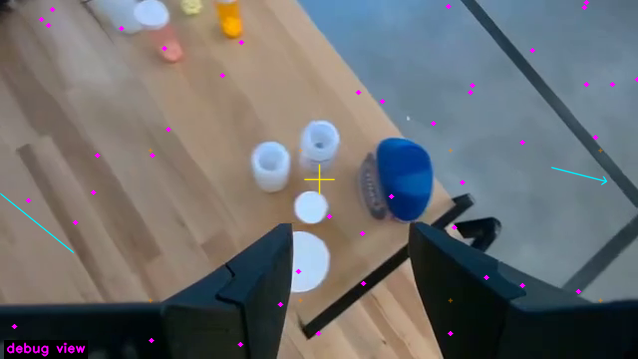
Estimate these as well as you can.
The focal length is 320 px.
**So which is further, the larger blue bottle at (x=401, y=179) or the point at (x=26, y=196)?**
point at (x=26, y=196)

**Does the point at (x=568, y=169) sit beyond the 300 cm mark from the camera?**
No.

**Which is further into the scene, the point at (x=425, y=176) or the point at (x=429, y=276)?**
point at (x=425, y=176)

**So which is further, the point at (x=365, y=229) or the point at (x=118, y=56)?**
point at (x=118, y=56)

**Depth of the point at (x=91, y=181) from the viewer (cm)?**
43.7

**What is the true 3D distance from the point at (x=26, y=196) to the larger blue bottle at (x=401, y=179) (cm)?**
48.6

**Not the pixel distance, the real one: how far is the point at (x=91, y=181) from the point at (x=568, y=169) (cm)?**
188.8

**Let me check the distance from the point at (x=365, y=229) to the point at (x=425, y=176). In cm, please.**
9.8

